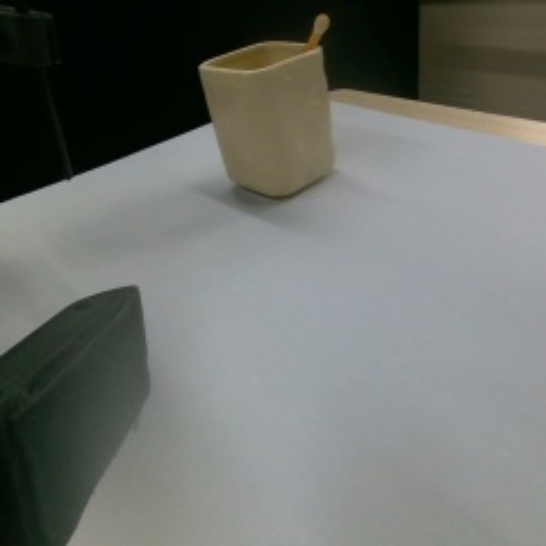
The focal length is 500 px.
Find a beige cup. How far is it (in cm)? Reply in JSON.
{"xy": [262, 83], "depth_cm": 36.6}
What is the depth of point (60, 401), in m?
0.063
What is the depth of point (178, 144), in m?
0.588
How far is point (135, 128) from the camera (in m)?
0.859
